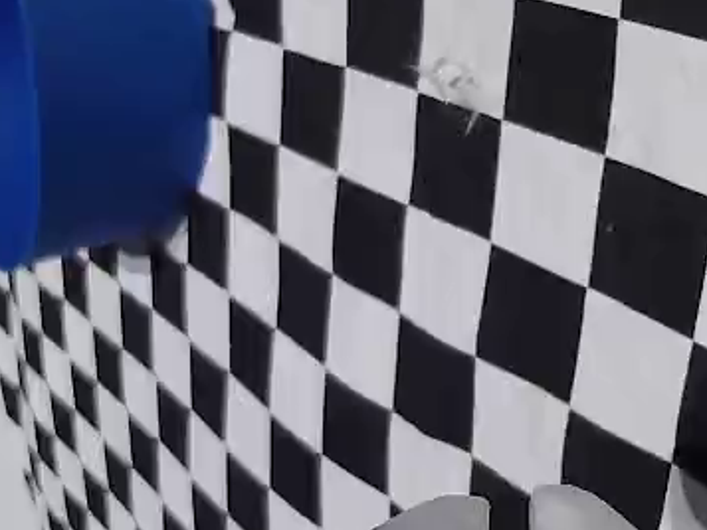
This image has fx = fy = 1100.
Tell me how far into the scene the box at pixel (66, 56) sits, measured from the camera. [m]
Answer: 0.205 m
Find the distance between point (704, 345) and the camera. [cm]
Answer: 14.1 cm
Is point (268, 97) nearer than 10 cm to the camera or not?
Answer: No
